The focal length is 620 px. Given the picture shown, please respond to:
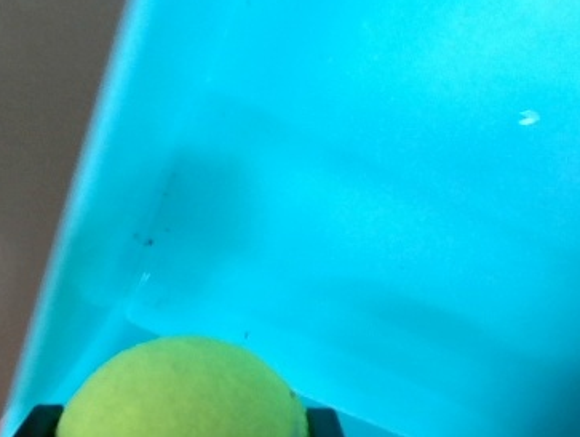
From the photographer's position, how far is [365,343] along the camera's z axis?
0.259m

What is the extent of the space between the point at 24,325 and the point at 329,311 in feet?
0.444

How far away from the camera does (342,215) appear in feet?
0.770

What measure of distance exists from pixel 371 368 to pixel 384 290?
4.0cm

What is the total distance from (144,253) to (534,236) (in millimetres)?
150

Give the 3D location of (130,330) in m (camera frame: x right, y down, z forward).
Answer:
(-0.070, 0.049, 0.266)

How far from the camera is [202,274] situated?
0.252 m

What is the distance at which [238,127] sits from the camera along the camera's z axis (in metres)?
0.225

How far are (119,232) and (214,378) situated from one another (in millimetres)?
93

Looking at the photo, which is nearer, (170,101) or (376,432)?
(170,101)

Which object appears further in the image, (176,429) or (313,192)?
(313,192)

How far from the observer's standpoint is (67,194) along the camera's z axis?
23.6cm

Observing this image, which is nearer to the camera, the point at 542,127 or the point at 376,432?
the point at 542,127

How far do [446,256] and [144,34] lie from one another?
0.469 feet

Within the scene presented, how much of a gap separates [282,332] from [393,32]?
0.127m

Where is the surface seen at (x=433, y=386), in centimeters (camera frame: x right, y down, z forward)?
(6.0, 7.0, 26.7)

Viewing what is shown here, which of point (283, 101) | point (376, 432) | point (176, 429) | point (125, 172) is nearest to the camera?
point (176, 429)

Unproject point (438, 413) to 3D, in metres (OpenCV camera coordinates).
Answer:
(0.063, 0.084, 0.274)

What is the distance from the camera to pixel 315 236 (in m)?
0.239

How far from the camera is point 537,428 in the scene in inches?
10.91

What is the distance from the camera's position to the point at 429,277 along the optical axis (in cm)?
24.4

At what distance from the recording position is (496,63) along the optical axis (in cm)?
21.2

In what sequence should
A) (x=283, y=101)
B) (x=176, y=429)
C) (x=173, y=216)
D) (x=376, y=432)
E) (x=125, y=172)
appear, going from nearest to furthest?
(x=176, y=429), (x=125, y=172), (x=283, y=101), (x=173, y=216), (x=376, y=432)
